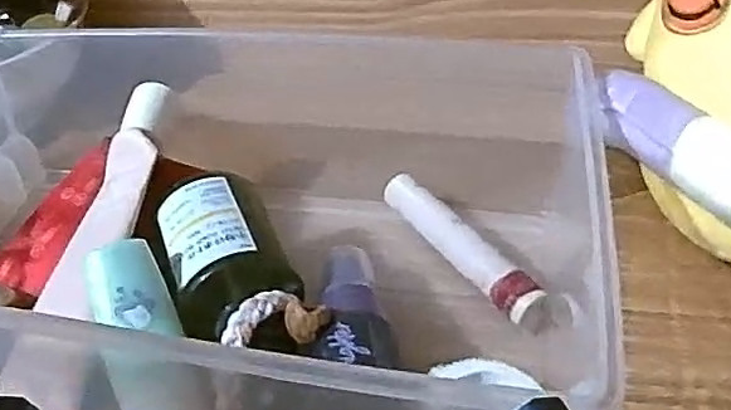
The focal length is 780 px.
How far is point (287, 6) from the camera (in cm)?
39.9
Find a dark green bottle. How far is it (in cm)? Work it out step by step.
Pixel: (220, 252)
Endpoints: (169, 277), (271, 225)
Apparent size = √((271 - 169)² + (277 - 225)²) = 114 px
Real size ≈ 3.7 cm
Distance from the camera = focal length · real size / apparent size = 780 · 3.7 / 114 = 25.3 cm
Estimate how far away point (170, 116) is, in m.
0.301
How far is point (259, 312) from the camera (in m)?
0.227
